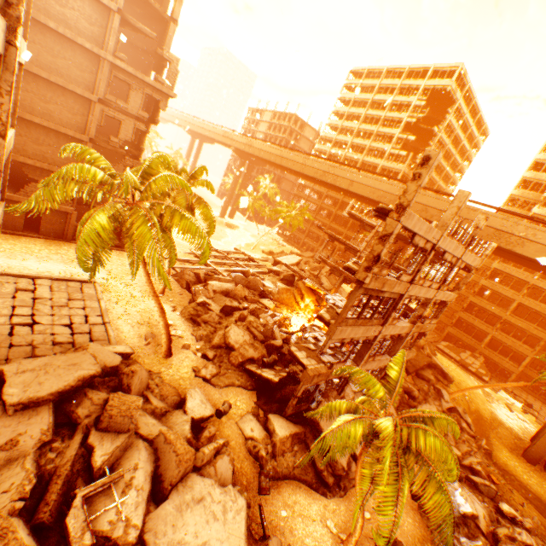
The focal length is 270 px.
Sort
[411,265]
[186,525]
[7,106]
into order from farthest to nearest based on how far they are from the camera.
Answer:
[411,265] → [186,525] → [7,106]

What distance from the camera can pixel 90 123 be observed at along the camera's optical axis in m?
21.9

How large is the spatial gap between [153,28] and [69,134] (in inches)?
667

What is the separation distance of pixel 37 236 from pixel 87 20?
1681 centimetres

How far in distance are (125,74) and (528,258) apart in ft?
132

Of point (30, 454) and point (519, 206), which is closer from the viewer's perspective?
point (30, 454)

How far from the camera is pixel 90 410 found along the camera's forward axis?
9.85 metres

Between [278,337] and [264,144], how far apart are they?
1928 inches

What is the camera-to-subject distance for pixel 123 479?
8.58m

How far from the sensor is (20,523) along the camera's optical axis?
679 cm

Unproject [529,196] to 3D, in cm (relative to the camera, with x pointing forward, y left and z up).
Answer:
(4359, -4094, 1219)

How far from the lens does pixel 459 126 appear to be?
5441cm

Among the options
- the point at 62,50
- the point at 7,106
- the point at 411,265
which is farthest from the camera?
the point at 62,50

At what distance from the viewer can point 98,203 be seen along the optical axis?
91.5 ft

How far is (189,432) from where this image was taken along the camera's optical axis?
1166 centimetres

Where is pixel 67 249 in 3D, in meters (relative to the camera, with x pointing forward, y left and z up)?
(23.72, 17.83, 2.04)

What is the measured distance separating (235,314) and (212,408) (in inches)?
362

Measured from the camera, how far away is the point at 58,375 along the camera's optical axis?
10242 millimetres

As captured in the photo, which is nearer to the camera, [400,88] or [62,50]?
[62,50]

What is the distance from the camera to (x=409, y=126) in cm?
5544

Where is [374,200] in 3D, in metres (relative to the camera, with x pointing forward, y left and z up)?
(39.88, -14.77, 10.53)

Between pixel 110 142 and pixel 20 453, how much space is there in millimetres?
23236

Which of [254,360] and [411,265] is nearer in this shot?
[411,265]
